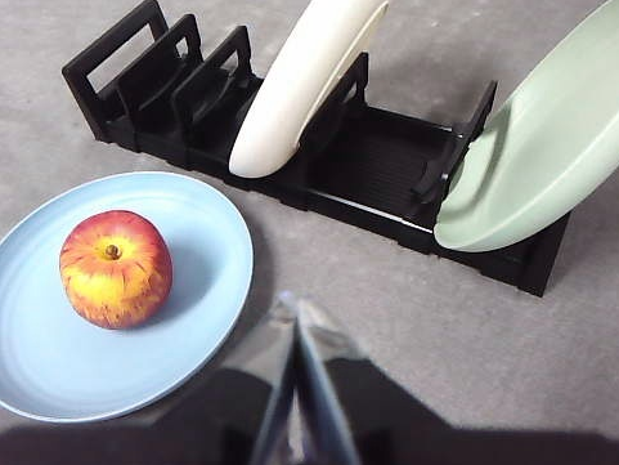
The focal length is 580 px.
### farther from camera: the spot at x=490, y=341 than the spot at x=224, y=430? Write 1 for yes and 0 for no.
1

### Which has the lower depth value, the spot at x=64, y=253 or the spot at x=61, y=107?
The spot at x=64, y=253 is closest.

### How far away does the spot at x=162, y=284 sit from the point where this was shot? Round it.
Approximately 38 cm.

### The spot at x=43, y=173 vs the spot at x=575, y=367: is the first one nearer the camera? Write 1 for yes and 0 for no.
0

